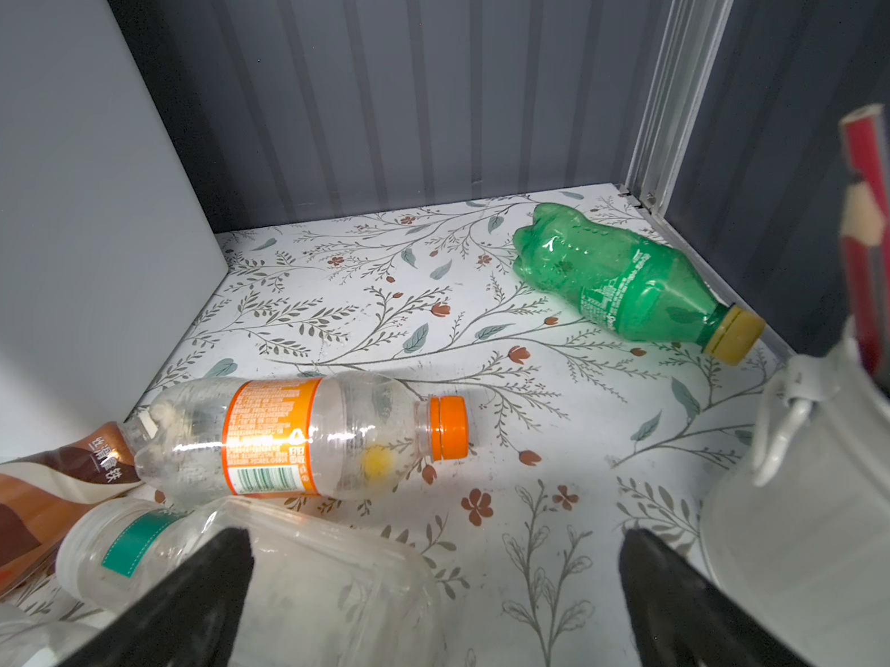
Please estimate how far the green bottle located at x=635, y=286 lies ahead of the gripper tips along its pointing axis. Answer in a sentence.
Along where the gripper points, the separation between its tips and the green bottle located at x=635, y=286 is 162 mm.
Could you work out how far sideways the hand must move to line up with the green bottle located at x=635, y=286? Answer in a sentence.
With respect to the gripper tips, the lateral displacement of the green bottle located at x=635, y=286 is 127 mm right.
